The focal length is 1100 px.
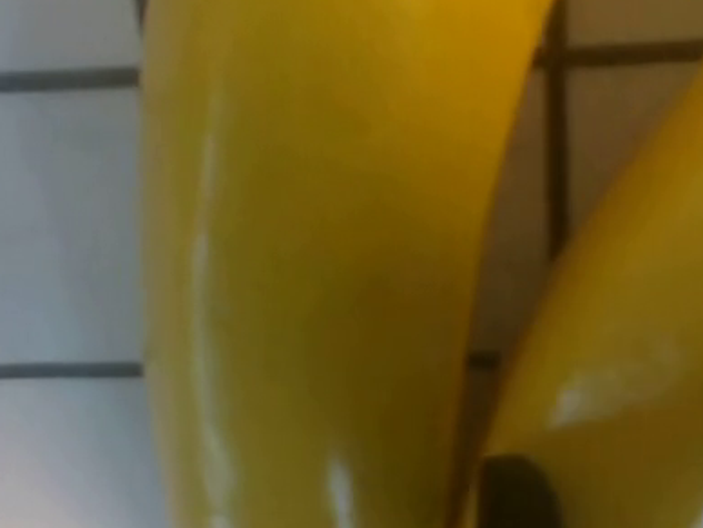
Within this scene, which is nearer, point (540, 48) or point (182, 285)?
point (182, 285)

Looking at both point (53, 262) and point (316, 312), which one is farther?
point (53, 262)

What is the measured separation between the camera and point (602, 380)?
0.11 meters

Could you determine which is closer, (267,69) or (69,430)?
(267,69)

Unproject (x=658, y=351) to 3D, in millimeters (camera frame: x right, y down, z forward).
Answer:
(29, 8, 104)

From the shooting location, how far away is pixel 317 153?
102 millimetres

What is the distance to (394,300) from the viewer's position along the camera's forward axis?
0.11 metres

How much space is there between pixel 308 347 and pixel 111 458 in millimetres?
64

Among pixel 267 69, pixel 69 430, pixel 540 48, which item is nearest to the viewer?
pixel 267 69

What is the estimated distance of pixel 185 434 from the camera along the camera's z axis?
0.12 m

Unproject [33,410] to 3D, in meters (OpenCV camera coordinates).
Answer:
(-0.046, 0.021, 0.159)

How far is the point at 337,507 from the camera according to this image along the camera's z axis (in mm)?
118

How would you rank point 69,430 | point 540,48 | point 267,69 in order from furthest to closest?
point 69,430 > point 540,48 > point 267,69

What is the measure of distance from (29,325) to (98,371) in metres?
0.01

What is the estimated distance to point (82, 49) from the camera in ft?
0.46

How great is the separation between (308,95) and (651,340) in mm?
39

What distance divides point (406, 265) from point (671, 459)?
3.2 centimetres

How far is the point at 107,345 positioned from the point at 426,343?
0.195 ft

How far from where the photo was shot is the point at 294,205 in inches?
4.08

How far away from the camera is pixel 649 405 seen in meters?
0.10

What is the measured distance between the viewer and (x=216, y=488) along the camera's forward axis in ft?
0.39

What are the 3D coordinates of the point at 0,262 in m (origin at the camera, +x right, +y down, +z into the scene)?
(-0.047, 0.000, 0.151)
